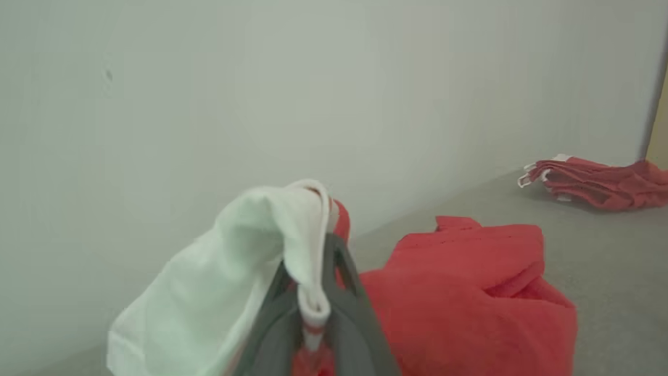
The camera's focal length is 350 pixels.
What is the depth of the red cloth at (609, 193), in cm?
41.4
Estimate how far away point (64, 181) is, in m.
0.421
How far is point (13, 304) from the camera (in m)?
0.435
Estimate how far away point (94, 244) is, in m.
0.458
